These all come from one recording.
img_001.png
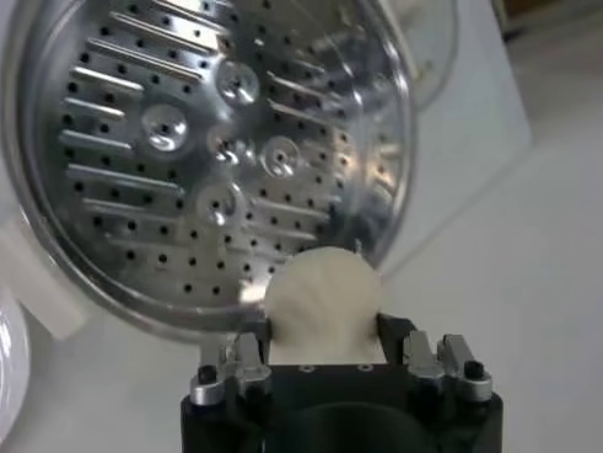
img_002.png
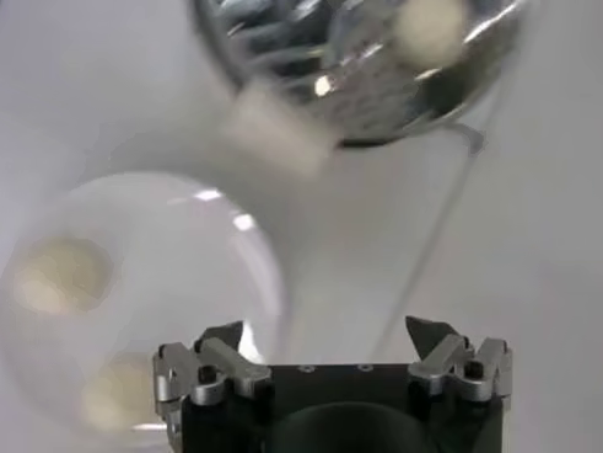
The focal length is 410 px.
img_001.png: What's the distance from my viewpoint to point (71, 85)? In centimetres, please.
Approximately 29.2 cm.
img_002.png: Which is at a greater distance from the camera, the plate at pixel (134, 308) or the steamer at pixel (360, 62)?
The plate.
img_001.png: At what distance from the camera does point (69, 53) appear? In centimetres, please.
Depth: 28.9 cm.
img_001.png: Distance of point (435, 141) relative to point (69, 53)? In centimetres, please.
Best guess: 51.4 cm.
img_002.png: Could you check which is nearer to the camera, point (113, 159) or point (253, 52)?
Point (253, 52) is nearer the lens.
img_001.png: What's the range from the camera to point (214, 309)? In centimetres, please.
Around 35.8 cm.
